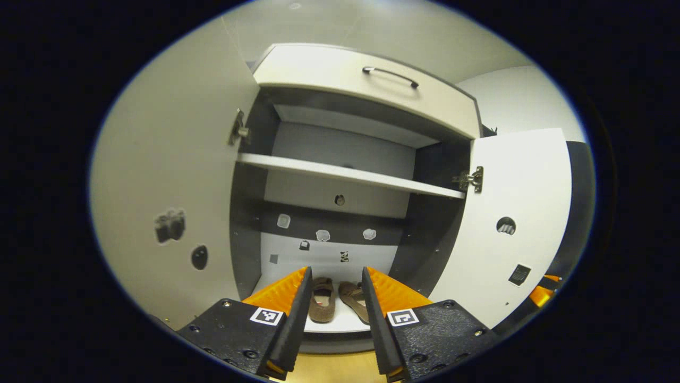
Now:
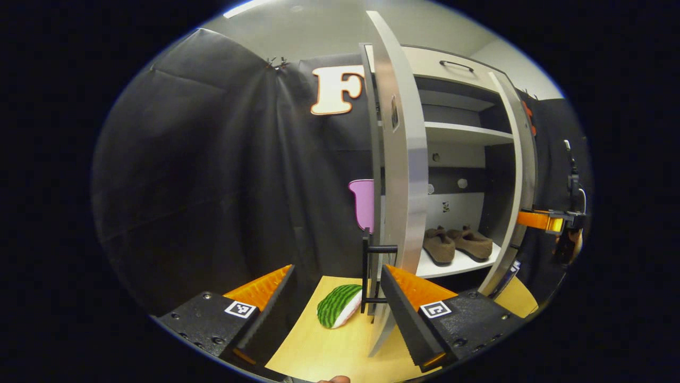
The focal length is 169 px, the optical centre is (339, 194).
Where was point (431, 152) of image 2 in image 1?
[333, 192]
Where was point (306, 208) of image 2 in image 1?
hidden
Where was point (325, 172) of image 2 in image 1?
hidden
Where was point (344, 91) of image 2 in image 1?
hidden
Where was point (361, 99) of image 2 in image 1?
hidden
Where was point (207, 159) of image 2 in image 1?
out of view
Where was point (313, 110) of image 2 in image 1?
hidden
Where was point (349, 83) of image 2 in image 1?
hidden
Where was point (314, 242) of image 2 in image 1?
hidden
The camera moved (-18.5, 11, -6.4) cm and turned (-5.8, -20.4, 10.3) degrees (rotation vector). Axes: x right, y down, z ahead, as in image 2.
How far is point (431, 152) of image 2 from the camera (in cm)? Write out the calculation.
Match in image 1: (333, 192)
Lens distortion: too large to triangulate
Estimated depth ≈ 54.9 cm
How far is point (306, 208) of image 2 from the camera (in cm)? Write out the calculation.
Match in image 1: hidden, so can't triangulate
Estimated depth ≈ 75.0 cm
